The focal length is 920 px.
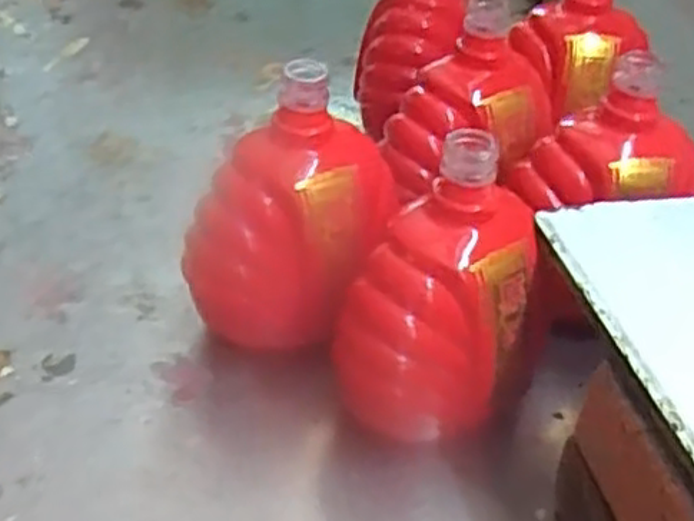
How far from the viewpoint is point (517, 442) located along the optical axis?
1.690 ft

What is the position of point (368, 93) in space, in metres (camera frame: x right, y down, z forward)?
(0.016, -0.128, 0.707)

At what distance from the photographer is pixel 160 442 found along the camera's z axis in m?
0.493

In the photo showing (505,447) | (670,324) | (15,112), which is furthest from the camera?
(15,112)

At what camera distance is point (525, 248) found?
0.462m

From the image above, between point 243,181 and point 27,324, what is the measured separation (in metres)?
0.168

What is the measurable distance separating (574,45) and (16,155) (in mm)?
417

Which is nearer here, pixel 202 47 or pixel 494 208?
pixel 494 208

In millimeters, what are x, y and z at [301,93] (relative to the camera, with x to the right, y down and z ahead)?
(-24, -86, 478)

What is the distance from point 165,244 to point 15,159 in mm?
156

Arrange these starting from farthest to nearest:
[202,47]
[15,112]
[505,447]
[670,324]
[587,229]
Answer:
[202,47]
[15,112]
[505,447]
[587,229]
[670,324]

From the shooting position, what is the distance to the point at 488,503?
476 mm

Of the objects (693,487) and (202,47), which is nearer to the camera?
(693,487)

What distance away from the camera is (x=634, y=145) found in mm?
524

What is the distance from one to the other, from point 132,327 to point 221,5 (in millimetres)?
468

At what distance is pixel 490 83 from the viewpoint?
22.52 inches

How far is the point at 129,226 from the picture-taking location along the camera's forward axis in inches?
24.93

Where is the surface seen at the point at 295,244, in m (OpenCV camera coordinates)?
(-0.028, -0.009, 0.507)

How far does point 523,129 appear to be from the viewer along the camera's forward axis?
577 millimetres

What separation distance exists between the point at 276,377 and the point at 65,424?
0.118 m

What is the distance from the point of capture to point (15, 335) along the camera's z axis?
0.541 metres

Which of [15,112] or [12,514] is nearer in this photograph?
[12,514]

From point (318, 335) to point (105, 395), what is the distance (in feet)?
0.410
